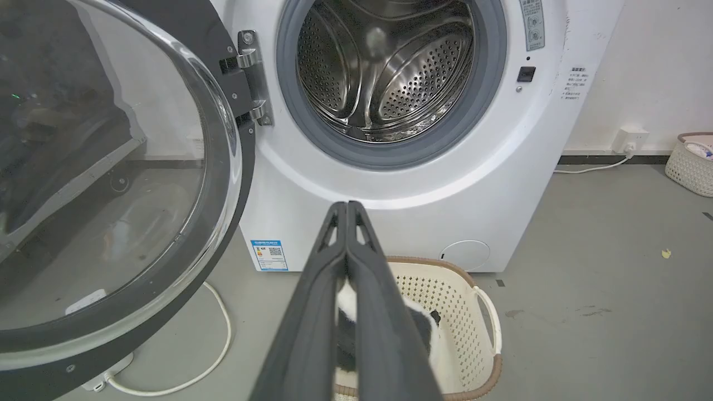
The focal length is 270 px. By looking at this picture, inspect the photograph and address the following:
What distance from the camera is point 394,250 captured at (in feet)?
2.00

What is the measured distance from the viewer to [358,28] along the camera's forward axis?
680mm

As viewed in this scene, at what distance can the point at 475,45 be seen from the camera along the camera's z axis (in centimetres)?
39.0

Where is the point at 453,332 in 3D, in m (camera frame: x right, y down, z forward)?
(0.196, 0.274, 0.535)

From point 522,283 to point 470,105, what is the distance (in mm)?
488

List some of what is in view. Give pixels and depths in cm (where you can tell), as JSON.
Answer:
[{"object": "white cable", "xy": [229, 329]}, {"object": "door", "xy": [100, 183]}, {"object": "basket", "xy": [467, 296], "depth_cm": 49.9}]

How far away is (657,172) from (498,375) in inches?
48.36

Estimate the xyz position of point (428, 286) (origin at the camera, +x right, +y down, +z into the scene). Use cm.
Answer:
(15.1, 18.9, 55.9)

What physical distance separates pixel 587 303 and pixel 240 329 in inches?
31.22

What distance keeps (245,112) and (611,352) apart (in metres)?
0.82

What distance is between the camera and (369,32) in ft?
2.26

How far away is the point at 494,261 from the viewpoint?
62.9 centimetres

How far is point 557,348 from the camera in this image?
0.54m

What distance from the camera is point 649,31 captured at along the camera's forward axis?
0.77 metres

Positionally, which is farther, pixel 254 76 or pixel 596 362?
pixel 596 362

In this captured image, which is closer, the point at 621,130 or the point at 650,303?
the point at 650,303

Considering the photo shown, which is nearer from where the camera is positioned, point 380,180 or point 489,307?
point 489,307

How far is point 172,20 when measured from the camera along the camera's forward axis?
26.8 centimetres
